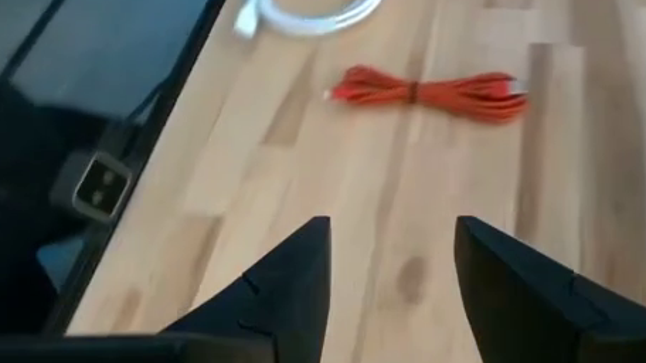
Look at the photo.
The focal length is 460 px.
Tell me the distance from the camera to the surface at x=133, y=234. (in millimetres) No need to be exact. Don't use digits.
Three hundred ninety millimetres.

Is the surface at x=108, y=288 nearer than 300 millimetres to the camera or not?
No.

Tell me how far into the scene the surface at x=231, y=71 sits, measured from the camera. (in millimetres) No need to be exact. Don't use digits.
Four hundred forty-four millimetres.

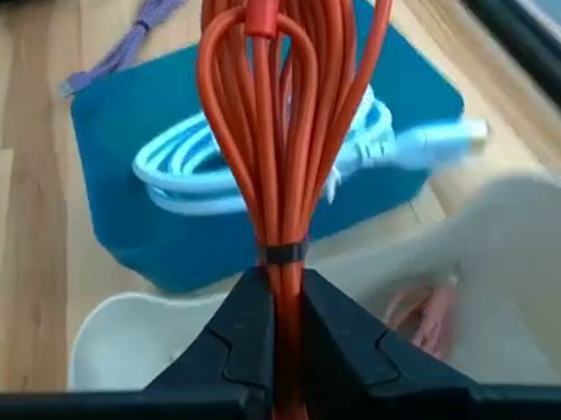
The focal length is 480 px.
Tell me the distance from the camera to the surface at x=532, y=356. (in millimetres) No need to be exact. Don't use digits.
Two hundred twenty-one millimetres.

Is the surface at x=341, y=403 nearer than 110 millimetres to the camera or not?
Yes.

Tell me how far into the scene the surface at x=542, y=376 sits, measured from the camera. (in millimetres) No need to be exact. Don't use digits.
Two hundred sixteen millimetres.

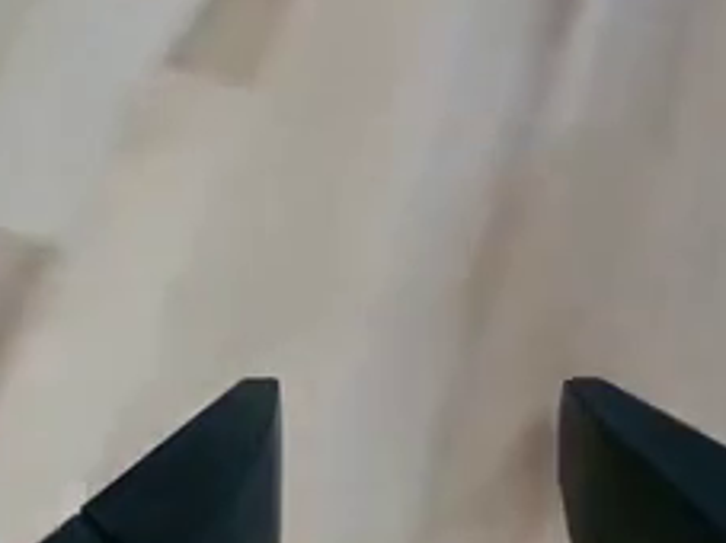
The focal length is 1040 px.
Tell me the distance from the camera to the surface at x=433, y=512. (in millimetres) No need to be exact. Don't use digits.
Two hundred eighty-three millimetres.

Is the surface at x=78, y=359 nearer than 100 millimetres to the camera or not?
No.

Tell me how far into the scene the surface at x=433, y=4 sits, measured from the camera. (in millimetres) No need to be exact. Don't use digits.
Three hundred forty-six millimetres.

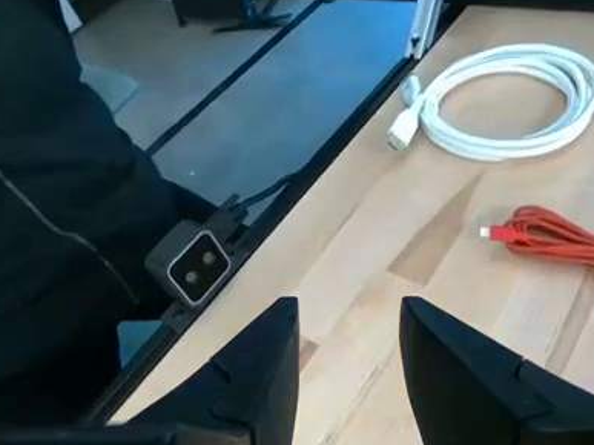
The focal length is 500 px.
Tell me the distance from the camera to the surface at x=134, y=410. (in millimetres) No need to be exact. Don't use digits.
Three hundred twenty-six millimetres.

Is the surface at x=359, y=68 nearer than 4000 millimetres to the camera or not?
Yes.

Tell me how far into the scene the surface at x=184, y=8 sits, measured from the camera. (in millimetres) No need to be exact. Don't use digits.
Two thousand nine hundred sixty millimetres.

